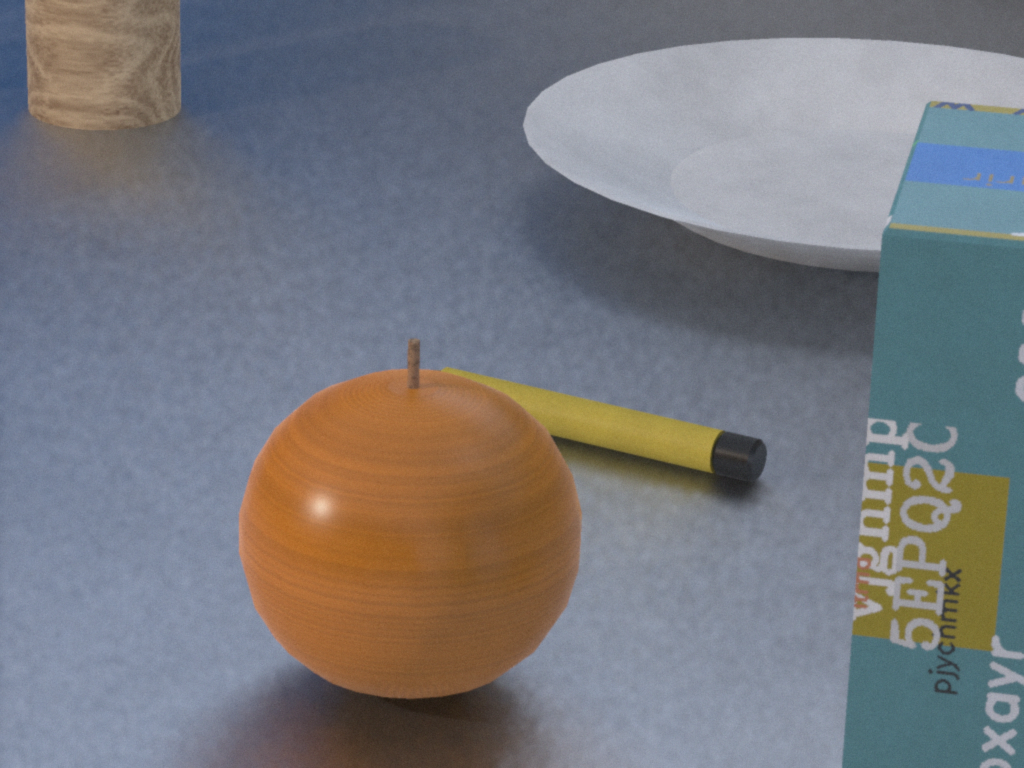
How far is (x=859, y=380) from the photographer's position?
83.5 centimetres

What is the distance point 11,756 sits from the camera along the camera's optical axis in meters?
0.64

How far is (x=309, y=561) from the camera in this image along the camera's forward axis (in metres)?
0.63

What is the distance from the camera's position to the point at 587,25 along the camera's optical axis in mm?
1150

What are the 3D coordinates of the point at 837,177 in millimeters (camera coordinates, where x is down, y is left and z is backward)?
(-64, -101, -981)

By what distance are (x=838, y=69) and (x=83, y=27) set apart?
249 mm

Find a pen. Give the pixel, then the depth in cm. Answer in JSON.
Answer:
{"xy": [635, 430], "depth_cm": 77.9}

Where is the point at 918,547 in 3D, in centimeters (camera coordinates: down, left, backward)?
(2.2, -5.5, -43.1)

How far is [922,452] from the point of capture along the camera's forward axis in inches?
16.77

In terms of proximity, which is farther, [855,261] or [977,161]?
[855,261]

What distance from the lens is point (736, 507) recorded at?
29.82 inches

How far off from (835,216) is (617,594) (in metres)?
0.27

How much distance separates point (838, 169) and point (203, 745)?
1.342 feet

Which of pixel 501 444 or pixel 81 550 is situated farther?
pixel 81 550

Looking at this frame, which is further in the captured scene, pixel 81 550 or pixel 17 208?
pixel 17 208

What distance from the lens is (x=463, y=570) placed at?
627mm

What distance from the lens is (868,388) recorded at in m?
0.83

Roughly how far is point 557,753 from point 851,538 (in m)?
0.13
